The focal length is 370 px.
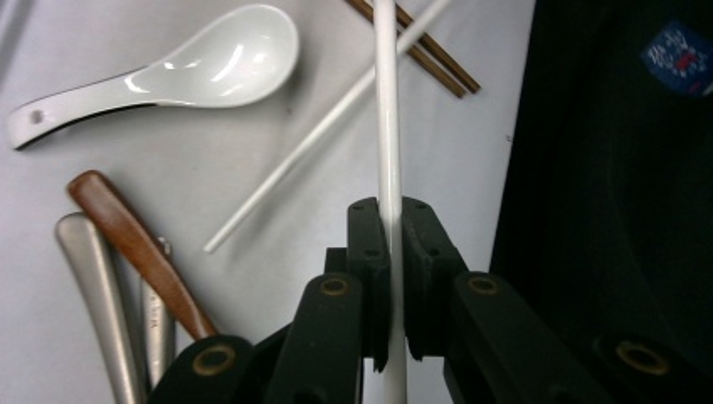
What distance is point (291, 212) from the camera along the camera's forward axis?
167 mm

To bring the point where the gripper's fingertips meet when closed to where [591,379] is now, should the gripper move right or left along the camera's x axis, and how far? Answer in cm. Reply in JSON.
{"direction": "right", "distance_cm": 2.2}

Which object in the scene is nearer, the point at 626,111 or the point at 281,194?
the point at 281,194

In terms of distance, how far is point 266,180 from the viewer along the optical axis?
0.164 m

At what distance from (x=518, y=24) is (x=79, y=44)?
0.704 feet

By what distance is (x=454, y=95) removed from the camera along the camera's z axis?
17.8cm

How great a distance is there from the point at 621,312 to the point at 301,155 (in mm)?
178

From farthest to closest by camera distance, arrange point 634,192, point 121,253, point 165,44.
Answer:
point 634,192, point 165,44, point 121,253

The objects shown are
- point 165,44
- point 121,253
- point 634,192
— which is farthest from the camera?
point 634,192

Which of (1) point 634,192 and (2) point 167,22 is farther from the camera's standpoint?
(1) point 634,192

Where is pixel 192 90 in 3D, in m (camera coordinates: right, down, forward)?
(-0.072, -0.049, 0.159)

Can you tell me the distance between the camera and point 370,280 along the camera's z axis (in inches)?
3.02

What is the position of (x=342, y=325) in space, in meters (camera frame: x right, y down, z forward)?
(-0.002, 0.020, 0.060)

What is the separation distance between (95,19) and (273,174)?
114 mm

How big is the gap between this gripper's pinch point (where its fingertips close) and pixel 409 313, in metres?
0.033

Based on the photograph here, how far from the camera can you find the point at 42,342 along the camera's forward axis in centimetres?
15.3

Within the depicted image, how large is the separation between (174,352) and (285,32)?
14.5 cm

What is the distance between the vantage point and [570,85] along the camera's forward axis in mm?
226

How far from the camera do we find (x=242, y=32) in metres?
0.159

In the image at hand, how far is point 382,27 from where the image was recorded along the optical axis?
0.102 metres

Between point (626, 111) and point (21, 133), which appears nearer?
point (21, 133)

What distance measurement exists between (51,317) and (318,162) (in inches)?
5.21

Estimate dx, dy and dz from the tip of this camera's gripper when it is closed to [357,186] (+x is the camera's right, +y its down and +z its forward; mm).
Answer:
(-9, -15, 57)

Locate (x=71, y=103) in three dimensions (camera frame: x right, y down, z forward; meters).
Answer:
(-0.121, -0.042, 0.154)

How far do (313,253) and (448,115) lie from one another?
9.2 cm

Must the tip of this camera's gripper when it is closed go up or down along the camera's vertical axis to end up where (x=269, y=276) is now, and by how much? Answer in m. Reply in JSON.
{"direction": "down", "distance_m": 0.026}

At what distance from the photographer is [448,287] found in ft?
0.251
